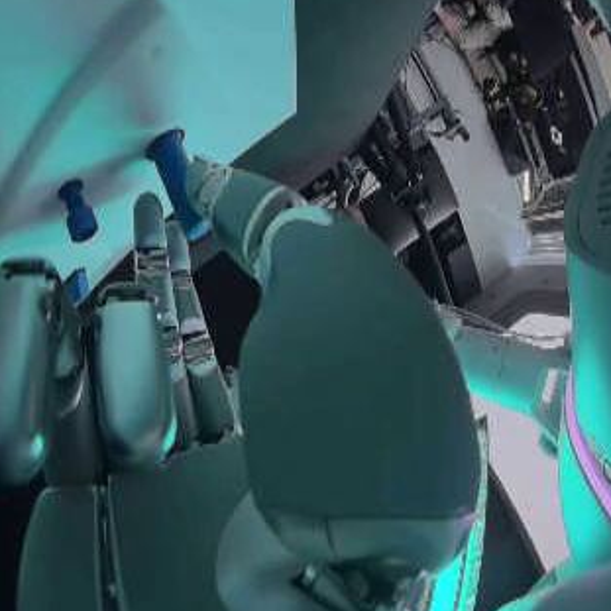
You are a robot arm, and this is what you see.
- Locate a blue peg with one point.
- x=173, y=177
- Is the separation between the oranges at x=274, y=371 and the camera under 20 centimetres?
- I can't find the oranges in this picture.
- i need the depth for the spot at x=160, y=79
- 7.5 centimetres
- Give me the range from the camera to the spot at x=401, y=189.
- 56.5 centimetres
